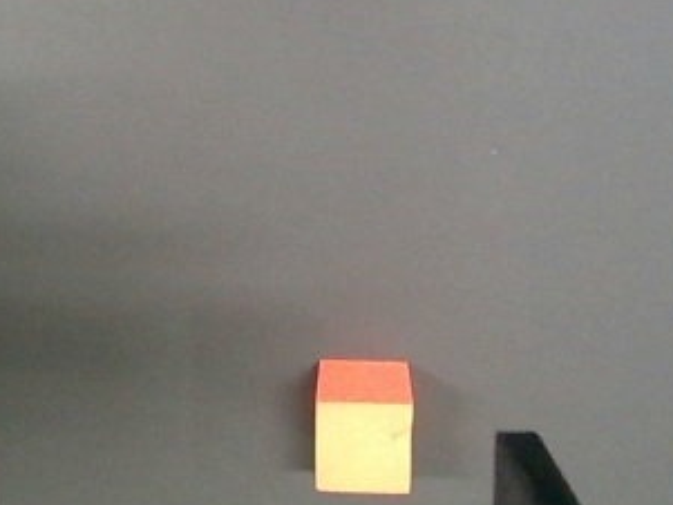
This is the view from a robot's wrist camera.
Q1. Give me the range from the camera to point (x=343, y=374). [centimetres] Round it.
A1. About 59 cm.

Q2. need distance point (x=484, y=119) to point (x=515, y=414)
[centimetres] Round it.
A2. About 21 cm.

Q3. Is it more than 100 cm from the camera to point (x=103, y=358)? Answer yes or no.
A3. No.

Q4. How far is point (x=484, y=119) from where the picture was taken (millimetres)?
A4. About 555 mm.

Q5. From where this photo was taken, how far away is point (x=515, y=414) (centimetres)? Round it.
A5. About 62 cm.

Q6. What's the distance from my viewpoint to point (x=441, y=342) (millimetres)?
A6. About 604 mm.

